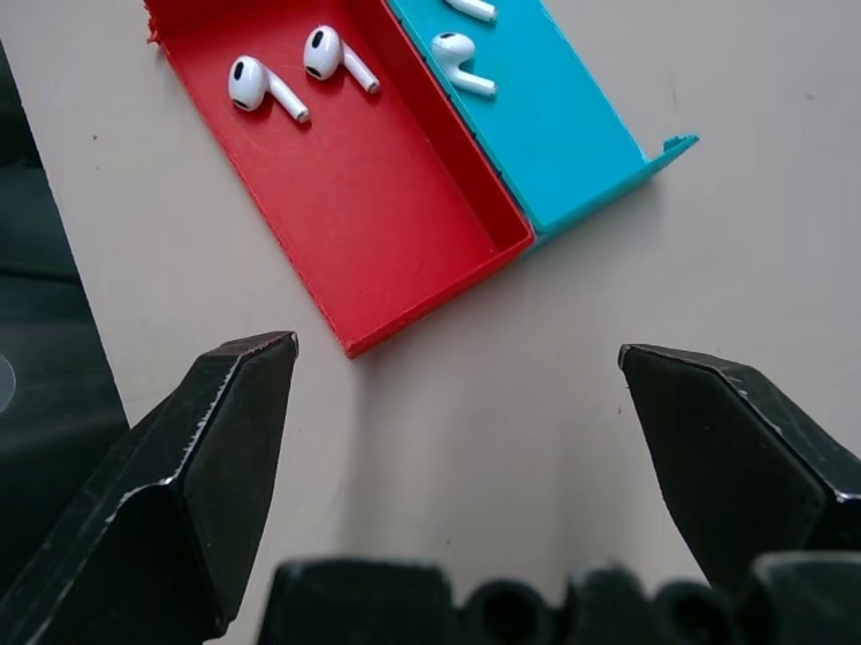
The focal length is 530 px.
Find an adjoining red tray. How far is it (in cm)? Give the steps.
Location: (390, 211)
Edge pixels: (245, 183), (428, 70)
Size in pixels = √((428 − 245)² + (183 − 70)²) = 215 px
True size ≈ 7.7 cm
Depth = focal length × true size ÷ size in pixels = 530 × 7.7 ÷ 215 = 19.0 cm
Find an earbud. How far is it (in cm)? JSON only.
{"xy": [327, 50], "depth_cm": 19.3}
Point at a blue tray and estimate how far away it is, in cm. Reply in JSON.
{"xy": [567, 155], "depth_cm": 20.9}
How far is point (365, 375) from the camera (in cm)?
18.8
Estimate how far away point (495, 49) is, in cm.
21.5
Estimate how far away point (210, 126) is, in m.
0.196
